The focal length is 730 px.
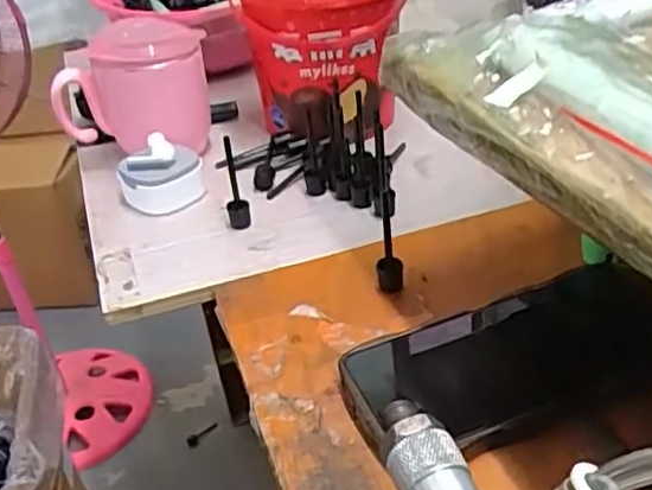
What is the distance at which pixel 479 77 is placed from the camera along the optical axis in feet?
1.013

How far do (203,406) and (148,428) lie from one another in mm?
103

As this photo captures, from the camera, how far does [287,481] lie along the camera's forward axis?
31.6cm

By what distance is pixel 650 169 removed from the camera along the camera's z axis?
23.1 centimetres

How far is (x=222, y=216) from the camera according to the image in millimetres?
506

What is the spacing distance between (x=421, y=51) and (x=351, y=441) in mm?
185

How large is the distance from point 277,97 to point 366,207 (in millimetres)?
125

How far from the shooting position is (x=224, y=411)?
52.22 inches

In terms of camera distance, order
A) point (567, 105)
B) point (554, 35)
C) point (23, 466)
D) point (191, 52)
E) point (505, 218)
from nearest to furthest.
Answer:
point (567, 105) < point (554, 35) < point (505, 218) < point (191, 52) < point (23, 466)

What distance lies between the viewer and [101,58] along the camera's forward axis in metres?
0.529

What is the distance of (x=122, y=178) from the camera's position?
51.3cm

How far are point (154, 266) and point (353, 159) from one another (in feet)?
0.528

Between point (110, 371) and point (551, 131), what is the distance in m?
1.252

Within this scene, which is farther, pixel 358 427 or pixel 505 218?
pixel 505 218

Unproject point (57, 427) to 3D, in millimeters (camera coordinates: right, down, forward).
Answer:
(-268, 183, 733)

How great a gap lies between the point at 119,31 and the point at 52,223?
1078mm

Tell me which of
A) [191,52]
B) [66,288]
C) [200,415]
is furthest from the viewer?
[66,288]

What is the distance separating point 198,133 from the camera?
567 millimetres

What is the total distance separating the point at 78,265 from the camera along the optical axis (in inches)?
62.18

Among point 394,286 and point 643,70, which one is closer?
point 643,70

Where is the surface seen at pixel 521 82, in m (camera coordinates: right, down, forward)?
(0.078, -0.065, 0.295)

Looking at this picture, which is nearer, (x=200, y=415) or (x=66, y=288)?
(x=200, y=415)

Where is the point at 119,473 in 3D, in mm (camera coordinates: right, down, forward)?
(-346, 384, 1224)
